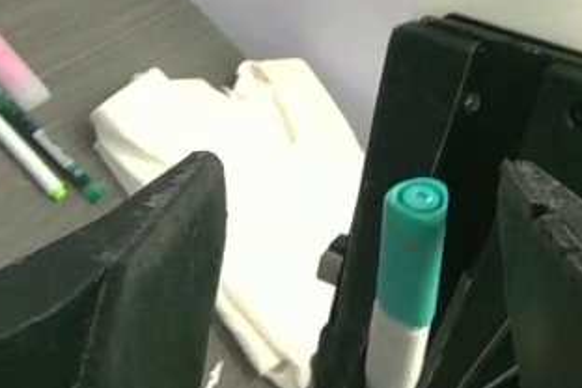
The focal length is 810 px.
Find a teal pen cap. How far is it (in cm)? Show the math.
Pixel: (420, 198)
Opposite edges: (403, 322), (418, 179)
Size in the image = √((418 − 403)² + (322 − 179)²) = 144 px
Actual size ≈ 2.9 cm
Distance from the camera = focal length × actual size / size in the image = 810 × 2.9 / 144 = 16.3 cm
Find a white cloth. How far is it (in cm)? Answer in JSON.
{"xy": [271, 127], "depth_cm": 65.1}
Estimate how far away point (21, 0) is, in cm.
58.8
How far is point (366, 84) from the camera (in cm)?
74.4
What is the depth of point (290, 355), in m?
0.514
